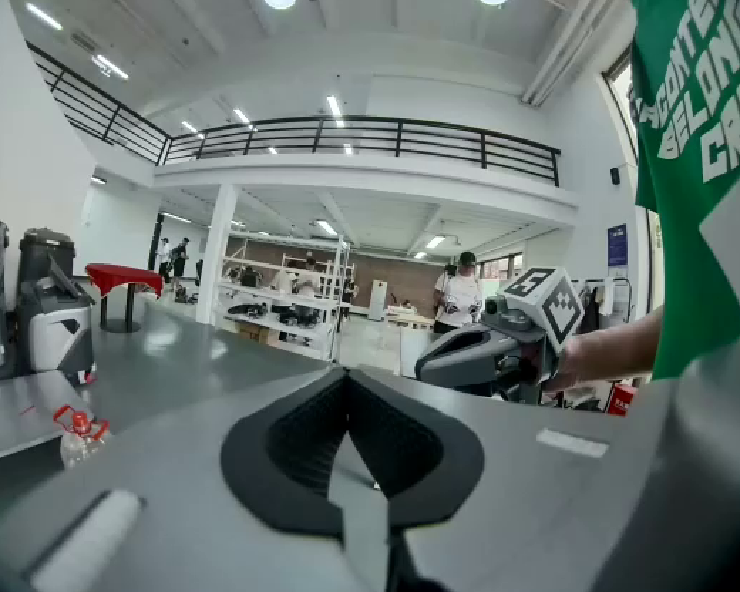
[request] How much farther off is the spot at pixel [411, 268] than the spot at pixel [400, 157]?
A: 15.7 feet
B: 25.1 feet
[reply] A
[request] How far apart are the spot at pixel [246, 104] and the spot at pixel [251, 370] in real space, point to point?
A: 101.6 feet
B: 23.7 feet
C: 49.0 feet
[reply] B
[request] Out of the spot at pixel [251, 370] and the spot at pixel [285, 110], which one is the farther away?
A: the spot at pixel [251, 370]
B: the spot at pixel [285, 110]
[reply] B
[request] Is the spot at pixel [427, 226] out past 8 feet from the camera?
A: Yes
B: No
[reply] A
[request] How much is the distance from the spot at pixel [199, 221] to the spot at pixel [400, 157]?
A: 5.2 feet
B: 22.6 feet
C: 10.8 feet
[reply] B
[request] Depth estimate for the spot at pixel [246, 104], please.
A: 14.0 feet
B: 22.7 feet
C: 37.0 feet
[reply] A
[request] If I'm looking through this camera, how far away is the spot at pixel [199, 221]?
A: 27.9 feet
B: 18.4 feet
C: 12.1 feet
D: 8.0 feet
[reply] B
